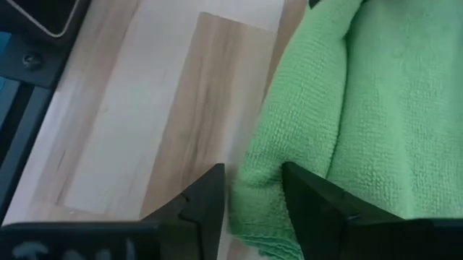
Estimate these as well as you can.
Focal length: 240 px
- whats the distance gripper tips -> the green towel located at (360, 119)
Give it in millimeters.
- 53 millimetres
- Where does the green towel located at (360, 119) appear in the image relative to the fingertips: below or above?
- above
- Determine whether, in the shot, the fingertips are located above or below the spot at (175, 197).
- above
